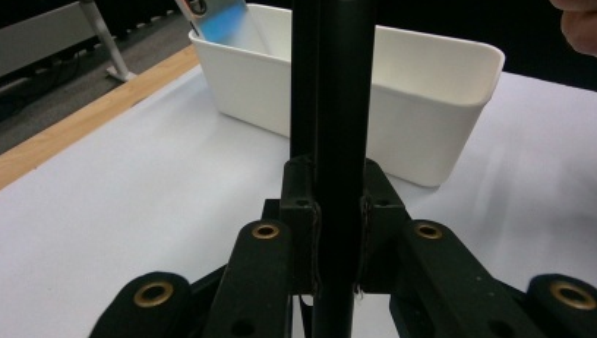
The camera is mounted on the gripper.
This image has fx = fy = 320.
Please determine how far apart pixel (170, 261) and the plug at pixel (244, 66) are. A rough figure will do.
plug not found
Quick one: depth of pixel (91, 190)? A rough figure will do.
0.31 metres
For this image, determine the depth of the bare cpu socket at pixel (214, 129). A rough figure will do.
not in view
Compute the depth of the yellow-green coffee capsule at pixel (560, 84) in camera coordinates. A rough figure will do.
not in this picture
Checking: how far is pixel (147, 198) from pixel (420, 198)? A rough figure will do.
0.25 metres
